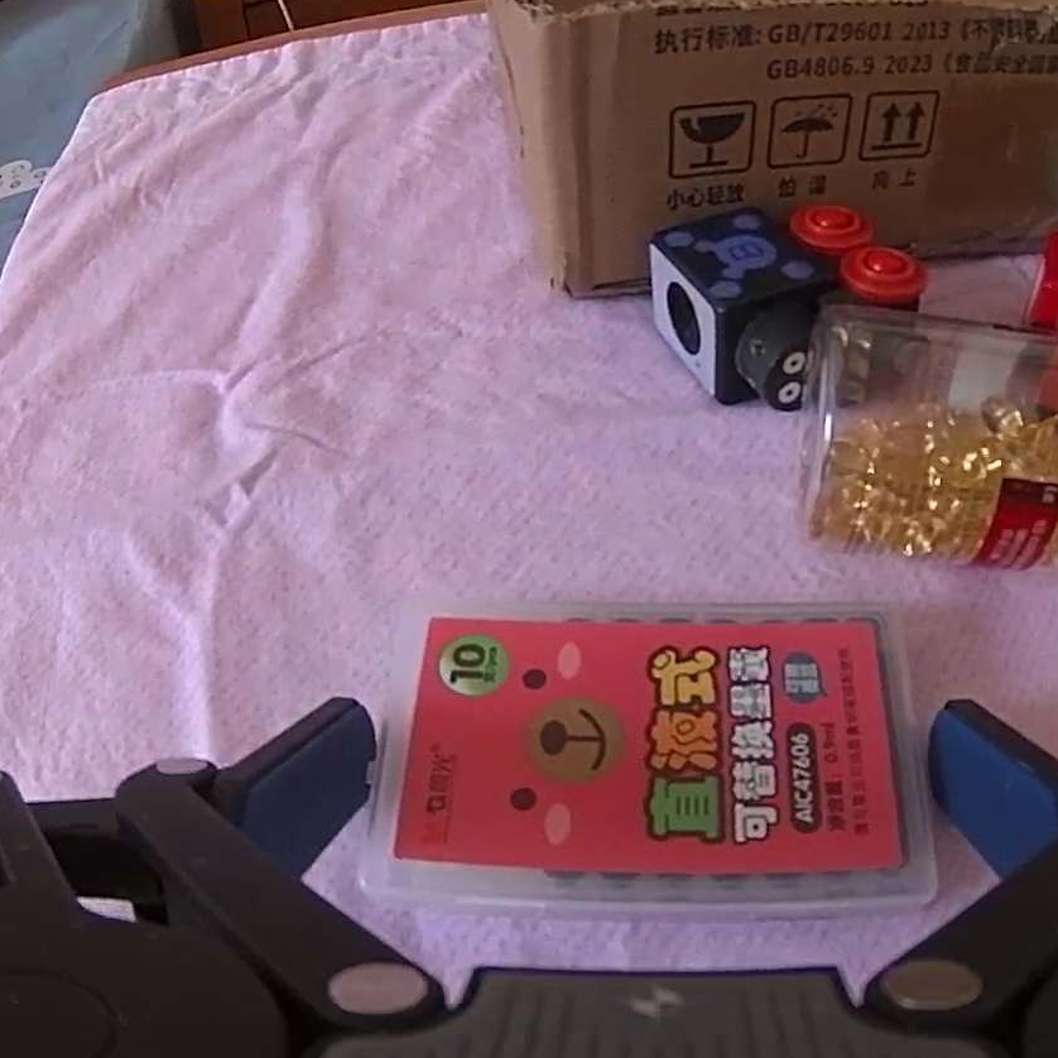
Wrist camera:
[request] distance camera the cardboard box located at x=956, y=53
Give it in cm. Roughly is fine. Leave out the unit.
[reply] 20
[request] distance camera the pink cloth located at x=275, y=395
Give it in cm. Roughly is fine. Leave out the unit.
[reply] 21
[request] distance camera the red label located at x=634, y=748
Give it in cm. Roughly is fine. Leave out the unit.
[reply] 14
[request] Please compute the straight-line distance between the pink cloth located at x=275, y=395 and the red label located at x=634, y=748. Give it in cm. Roughly is fine. Leave out the unit.
[reply] 12
